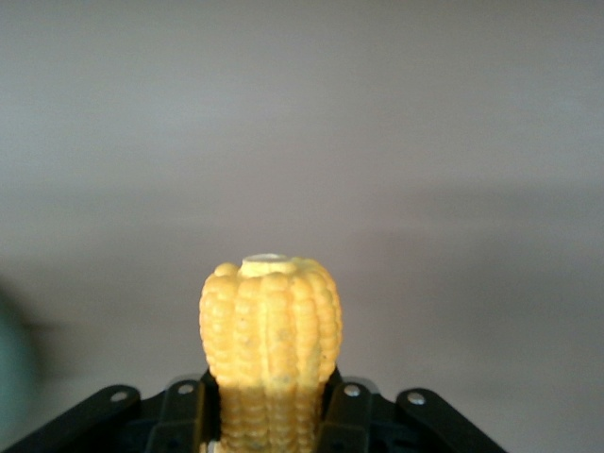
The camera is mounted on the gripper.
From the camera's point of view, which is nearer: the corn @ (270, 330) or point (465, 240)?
the corn @ (270, 330)
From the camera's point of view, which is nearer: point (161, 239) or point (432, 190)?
point (432, 190)
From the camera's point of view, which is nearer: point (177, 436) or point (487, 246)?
point (177, 436)
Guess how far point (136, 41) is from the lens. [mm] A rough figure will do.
331 mm
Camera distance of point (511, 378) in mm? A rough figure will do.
350 mm
